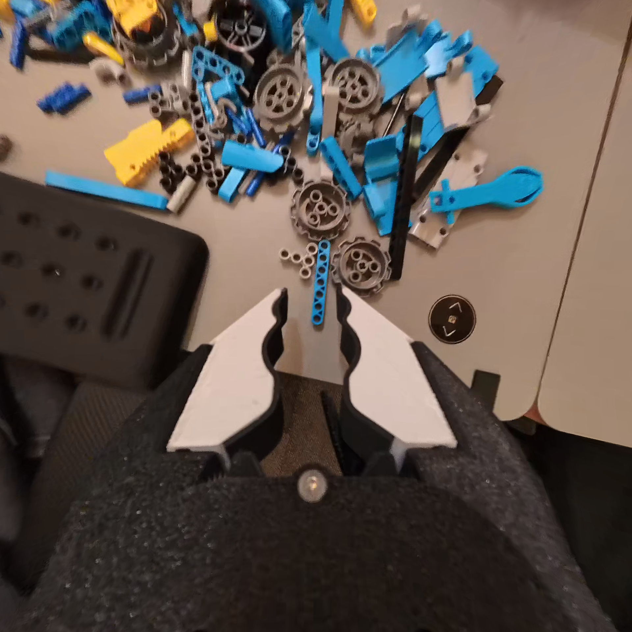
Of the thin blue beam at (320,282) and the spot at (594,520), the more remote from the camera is the spot at (594,520).
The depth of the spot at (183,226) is 17.3 cm.
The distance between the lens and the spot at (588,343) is 19.7 cm.
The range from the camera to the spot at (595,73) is 19.1 cm.
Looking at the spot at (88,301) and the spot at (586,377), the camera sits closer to the spot at (88,301).
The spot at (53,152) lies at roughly 16.7 cm from the camera.
